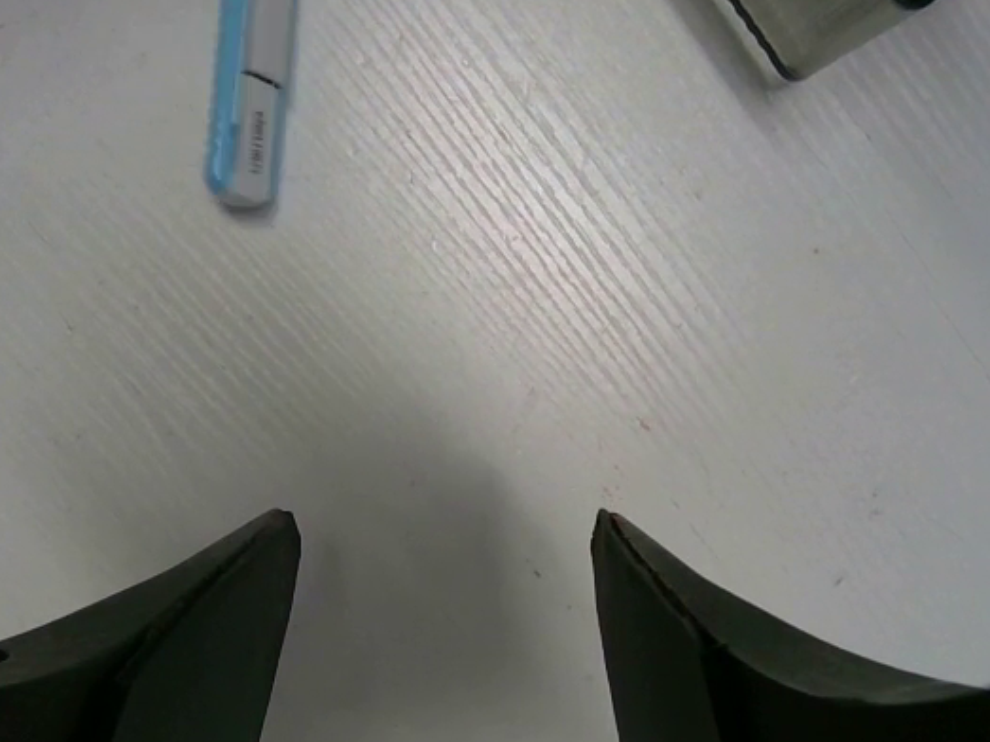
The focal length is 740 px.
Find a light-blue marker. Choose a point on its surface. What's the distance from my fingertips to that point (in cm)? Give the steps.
Where the fingertips would meet: at (444, 531), depth ≈ 14.9 cm
Light-blue marker: at (258, 10), depth ≈ 18.9 cm
Forward = object depth - fingertip depth = 18.9 - 14.9 = 4.0 cm
Right of the fingertips ≈ -5.0 cm
Down from the fingertips ≈ -12.9 cm
Straight-line distance = √(forward² + right² + down²) = √(4.0² + (-5.0)² + (-12.9)²) = 14.4 cm
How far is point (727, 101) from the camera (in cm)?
19.8
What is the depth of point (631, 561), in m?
0.118
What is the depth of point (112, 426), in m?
0.203
